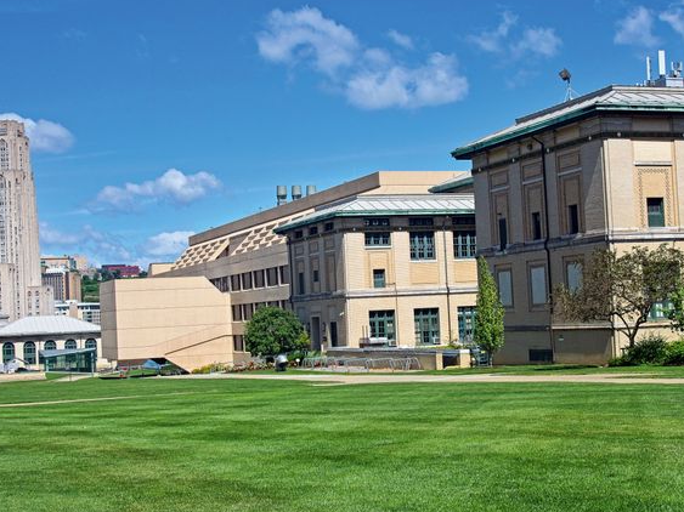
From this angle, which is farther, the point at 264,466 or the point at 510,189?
the point at 510,189

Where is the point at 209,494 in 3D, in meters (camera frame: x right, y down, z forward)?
(-1.77, 3.20, 14.57)

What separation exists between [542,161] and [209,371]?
3437cm

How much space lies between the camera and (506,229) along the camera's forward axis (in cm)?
5894

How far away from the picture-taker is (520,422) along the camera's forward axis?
66.7ft

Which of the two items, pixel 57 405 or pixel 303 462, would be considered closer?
pixel 303 462

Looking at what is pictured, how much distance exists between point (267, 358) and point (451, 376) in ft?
113

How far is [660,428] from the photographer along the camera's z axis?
59.4ft

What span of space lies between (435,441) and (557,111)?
135 ft

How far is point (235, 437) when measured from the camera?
20874mm

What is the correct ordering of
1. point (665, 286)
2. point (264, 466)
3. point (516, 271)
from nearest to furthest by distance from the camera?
point (264, 466)
point (665, 286)
point (516, 271)

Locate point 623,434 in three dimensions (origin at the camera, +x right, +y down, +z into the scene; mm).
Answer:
(4622, 2938, 17638)

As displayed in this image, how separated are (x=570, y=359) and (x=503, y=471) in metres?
38.3

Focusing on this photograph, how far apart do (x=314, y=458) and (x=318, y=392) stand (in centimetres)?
1783

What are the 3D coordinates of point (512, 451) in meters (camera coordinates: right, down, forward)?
(2.61, 3.01, 16.53)

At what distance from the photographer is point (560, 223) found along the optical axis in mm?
53266

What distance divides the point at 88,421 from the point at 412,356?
38.0 meters

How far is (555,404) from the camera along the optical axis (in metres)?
24.0

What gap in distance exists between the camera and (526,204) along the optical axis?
56571 mm

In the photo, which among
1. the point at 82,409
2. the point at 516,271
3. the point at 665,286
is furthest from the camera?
the point at 516,271

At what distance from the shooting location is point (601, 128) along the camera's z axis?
49.5 meters

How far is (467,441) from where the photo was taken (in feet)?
59.5

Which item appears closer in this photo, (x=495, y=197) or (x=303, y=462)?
(x=303, y=462)
